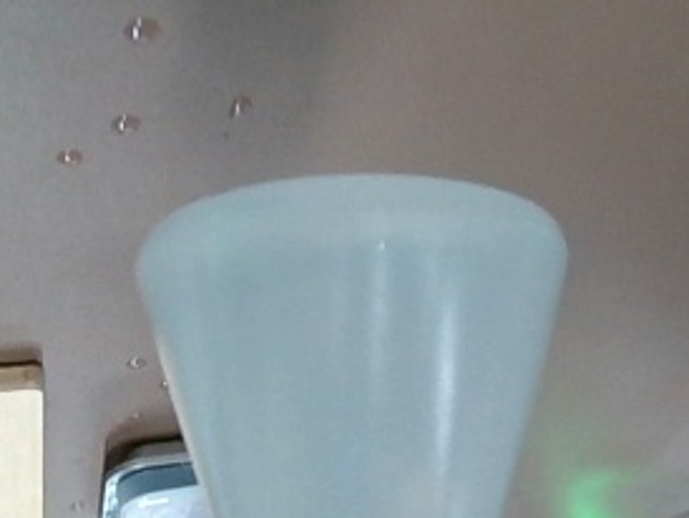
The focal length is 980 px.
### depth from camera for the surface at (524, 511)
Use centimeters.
89.6 centimeters

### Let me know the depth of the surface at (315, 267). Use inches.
5.2 inches

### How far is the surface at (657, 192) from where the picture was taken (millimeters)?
499 millimeters

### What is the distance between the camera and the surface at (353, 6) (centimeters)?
35.3 centimeters

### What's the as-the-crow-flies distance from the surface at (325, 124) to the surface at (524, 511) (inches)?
23.7 inches

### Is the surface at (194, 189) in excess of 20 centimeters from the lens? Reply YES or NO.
YES

